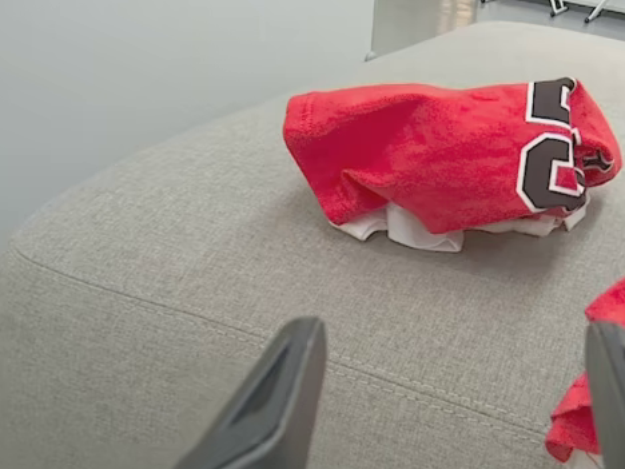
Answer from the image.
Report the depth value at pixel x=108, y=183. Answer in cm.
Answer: 47.5 cm
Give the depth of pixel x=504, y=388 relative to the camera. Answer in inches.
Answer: 12.0 in
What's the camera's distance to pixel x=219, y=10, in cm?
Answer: 97.8 cm
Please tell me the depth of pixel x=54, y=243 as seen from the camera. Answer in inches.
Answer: 17.1 in
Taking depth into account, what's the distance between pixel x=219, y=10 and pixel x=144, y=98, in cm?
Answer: 18.2 cm
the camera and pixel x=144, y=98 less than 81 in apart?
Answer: yes
